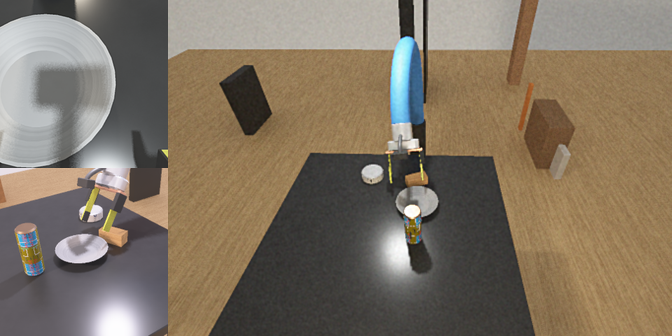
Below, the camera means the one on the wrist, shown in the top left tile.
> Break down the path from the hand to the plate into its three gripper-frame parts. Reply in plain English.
Should be 3.3 centimeters left, 2.4 centimeters up and 8.1 centimeters forward.
